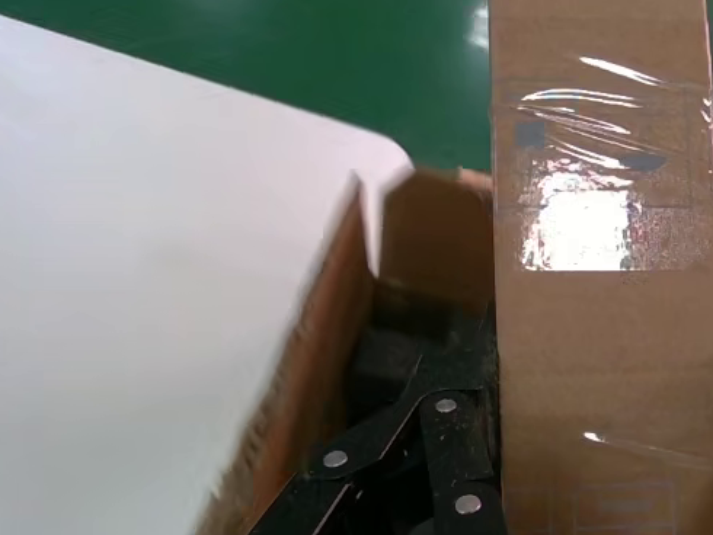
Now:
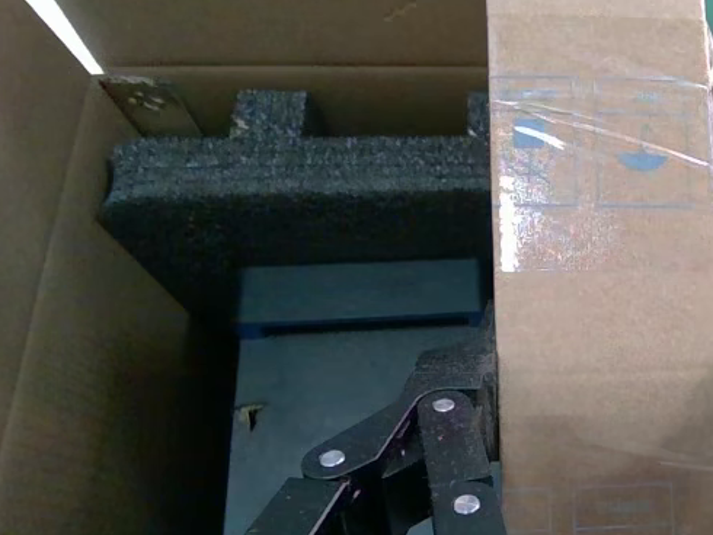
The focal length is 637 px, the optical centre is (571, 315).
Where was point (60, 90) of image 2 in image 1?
[366, 293]
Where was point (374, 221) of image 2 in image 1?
hidden
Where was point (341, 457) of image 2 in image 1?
on the gripper
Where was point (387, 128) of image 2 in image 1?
hidden
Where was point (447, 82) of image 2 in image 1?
hidden
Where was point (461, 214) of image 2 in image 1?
hidden
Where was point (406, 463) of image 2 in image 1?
on the gripper
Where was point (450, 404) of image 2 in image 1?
on the gripper
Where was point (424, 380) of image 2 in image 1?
on the gripper
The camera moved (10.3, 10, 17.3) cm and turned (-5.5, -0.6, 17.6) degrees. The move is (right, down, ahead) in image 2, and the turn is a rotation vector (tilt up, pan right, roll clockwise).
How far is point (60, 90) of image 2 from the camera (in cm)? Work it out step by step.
Same point in image 1: (366, 293)
Lens distortion: too large to triangulate
Estimated depth ~ 32.3 cm
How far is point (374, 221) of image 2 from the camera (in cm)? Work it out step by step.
Same point in image 1: hidden, so can't triangulate
Estimated depth ~ 37.6 cm
